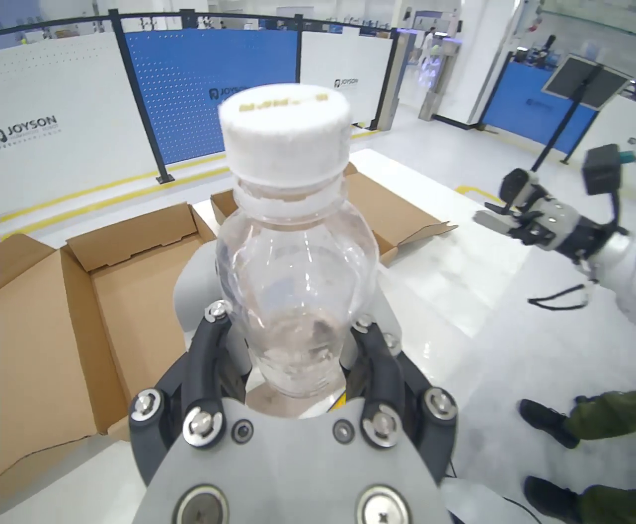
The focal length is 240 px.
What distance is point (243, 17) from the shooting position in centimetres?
178.8

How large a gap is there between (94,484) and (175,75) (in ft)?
7.872

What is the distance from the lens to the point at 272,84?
230.6cm

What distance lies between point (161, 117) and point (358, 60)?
8.104 feet

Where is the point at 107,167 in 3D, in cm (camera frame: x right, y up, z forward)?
(-158.0, 79.0, 186.3)

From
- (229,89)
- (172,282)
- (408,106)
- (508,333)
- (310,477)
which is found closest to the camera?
(310,477)

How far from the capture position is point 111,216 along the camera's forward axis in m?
1.765

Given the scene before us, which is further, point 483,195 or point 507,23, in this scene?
point 507,23

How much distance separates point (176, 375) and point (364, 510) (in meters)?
0.067

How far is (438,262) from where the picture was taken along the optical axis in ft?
1.657

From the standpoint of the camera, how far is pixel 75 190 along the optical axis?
181.3 cm

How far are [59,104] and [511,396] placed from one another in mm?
3097

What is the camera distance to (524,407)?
96.1cm

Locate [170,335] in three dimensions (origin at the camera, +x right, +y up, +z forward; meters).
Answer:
(-0.194, -0.106, 0.349)

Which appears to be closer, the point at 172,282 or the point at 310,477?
the point at 310,477

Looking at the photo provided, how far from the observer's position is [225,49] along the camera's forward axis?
6.088 ft

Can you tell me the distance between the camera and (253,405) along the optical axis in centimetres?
29.8

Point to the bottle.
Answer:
(293, 257)
